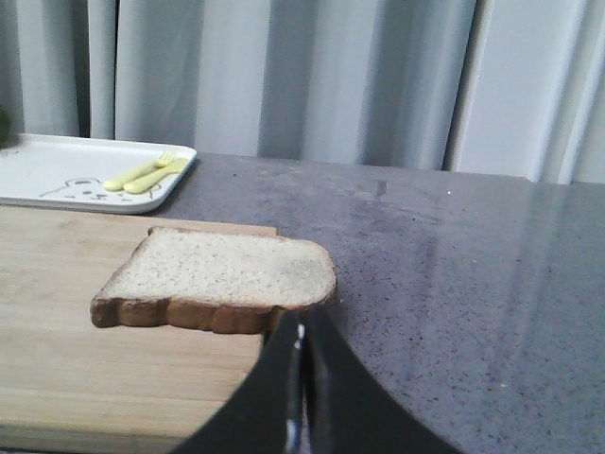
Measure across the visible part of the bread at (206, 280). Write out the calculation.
Real size ≈ 13.7 cm
Endpoints: (112, 276), (335, 286)
Size in the image = √((335 - 112)² + (286 - 276)²) = 223 px
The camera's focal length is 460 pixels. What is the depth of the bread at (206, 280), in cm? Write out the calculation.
Depth = focal length × real size / size in the image = 460 × 13.7 / 223 = 28.3 cm
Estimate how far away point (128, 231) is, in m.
0.39
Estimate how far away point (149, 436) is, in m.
0.20
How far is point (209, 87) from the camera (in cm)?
75.6
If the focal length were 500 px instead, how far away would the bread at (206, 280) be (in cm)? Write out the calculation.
Depth = focal length × real size / size in the image = 500 × 13.7 / 223 = 30.7 cm
